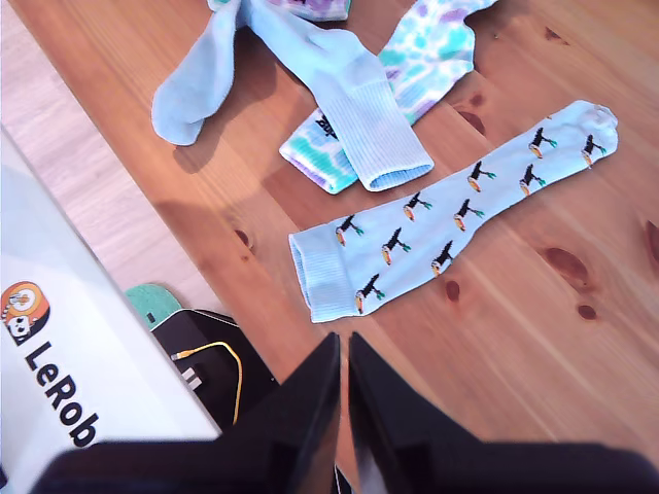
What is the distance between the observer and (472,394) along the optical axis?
34.2cm

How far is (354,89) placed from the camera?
0.419 m

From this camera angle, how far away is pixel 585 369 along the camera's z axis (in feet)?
1.133

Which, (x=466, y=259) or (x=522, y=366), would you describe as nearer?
(x=522, y=366)

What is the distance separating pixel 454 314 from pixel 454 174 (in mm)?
122

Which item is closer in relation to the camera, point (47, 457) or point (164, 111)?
point (47, 457)

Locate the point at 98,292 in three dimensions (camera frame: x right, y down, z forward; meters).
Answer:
(-0.186, 0.034, 0.365)

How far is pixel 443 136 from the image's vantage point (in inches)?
16.68

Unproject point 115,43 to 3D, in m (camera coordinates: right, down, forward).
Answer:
(-0.225, -0.210, 0.477)

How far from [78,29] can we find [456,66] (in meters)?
0.387

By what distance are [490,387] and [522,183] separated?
16.9 centimetres

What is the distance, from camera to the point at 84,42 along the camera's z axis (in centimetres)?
47.9

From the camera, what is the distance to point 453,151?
0.417 m

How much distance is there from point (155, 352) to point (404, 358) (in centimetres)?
18.6

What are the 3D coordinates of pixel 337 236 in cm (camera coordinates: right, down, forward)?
(0.1, -1.1, 38.1)

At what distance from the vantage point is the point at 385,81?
0.422m

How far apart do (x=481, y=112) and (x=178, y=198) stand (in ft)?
0.934

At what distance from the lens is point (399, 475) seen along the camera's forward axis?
0.072 metres

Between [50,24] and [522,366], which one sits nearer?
[522,366]

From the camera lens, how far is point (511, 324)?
1.180ft

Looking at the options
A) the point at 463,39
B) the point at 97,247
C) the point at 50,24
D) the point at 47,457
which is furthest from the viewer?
the point at 97,247

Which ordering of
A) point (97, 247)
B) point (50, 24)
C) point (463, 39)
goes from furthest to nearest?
point (97, 247), point (50, 24), point (463, 39)
